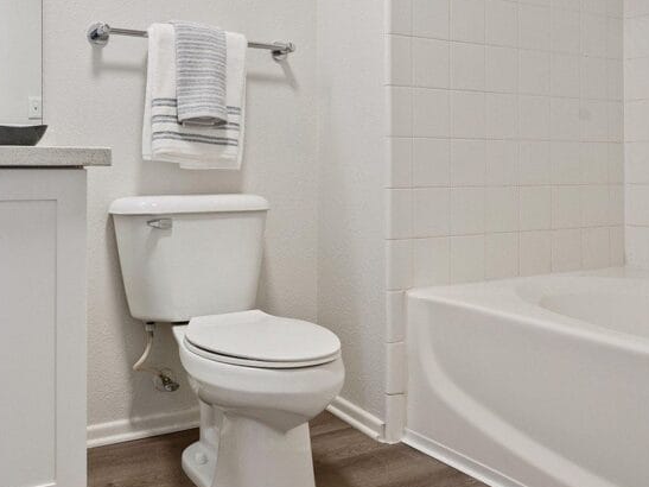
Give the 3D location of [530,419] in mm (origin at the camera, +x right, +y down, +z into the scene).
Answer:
(470, 402, 1713)

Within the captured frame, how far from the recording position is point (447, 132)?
2097 millimetres

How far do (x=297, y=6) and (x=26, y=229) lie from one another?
1.29m

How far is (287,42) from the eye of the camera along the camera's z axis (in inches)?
85.6

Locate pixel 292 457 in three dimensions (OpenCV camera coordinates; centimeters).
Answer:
(-8, 47, 157)

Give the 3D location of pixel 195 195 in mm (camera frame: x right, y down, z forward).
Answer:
(-398, -151, 2015)

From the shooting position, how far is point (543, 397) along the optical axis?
1.68m

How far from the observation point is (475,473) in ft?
6.12

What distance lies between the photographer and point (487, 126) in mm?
2189

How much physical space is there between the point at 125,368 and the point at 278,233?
2.08 feet

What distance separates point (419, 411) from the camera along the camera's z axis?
2.02m

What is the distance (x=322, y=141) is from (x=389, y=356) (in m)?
0.72

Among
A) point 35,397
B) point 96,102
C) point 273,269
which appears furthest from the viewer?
point 273,269

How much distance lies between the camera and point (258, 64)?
2.13 m

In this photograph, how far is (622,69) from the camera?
100 inches

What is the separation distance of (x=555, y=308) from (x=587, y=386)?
0.56 meters

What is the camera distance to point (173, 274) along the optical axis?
183 cm

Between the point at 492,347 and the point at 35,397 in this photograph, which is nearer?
the point at 35,397

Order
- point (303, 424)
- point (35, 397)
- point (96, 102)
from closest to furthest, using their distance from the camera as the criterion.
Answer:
point (35, 397) → point (303, 424) → point (96, 102)

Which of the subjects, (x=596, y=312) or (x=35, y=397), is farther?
(x=596, y=312)

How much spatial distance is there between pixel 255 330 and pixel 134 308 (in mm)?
427

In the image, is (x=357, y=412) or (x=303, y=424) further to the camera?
(x=357, y=412)

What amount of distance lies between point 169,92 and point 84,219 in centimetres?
69
